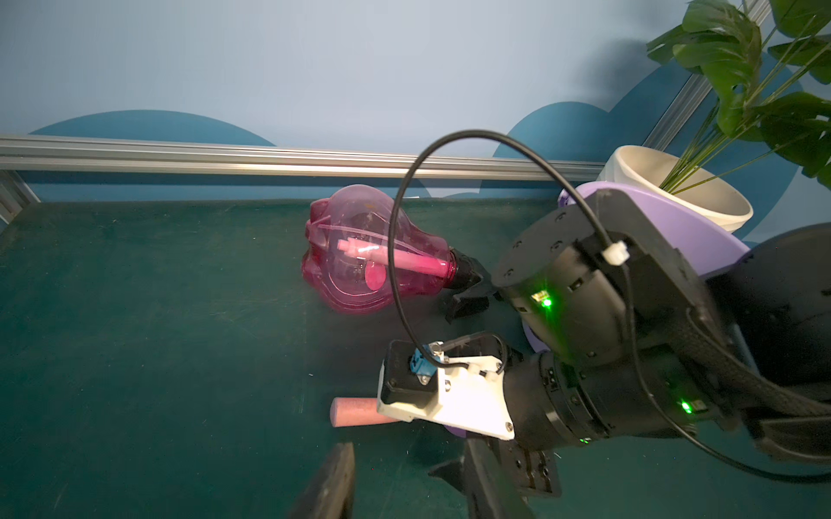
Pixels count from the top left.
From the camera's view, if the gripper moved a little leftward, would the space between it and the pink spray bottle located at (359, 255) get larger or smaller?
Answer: Smaller.
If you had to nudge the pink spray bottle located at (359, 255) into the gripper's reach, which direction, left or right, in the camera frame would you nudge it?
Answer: Right.
